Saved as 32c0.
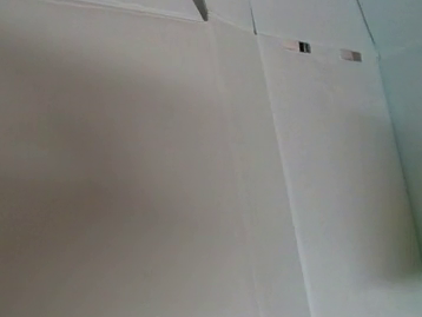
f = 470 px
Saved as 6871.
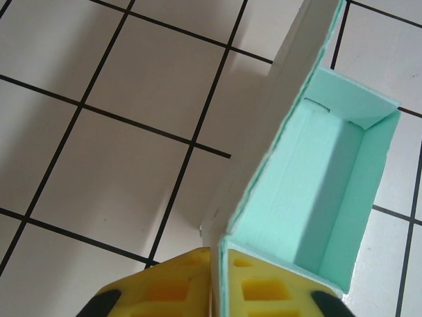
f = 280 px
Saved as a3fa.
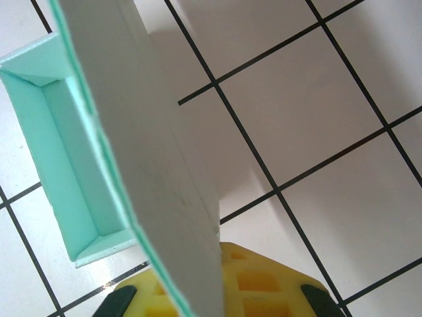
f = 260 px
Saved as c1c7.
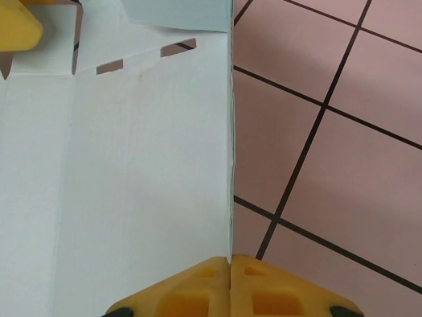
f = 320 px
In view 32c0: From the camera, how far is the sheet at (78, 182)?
0.133 m
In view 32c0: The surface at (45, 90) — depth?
0.132 m
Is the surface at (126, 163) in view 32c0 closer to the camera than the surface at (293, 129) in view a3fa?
yes
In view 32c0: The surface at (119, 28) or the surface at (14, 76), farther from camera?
the surface at (119, 28)
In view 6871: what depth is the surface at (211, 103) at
0.243 m
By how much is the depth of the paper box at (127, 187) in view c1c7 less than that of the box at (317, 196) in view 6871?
0.080 m
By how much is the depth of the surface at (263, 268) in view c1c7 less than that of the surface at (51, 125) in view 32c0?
0.051 m
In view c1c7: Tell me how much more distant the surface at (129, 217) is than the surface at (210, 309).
0.079 m
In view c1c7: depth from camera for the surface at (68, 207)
0.159 m
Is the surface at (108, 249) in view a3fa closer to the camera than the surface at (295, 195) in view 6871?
yes
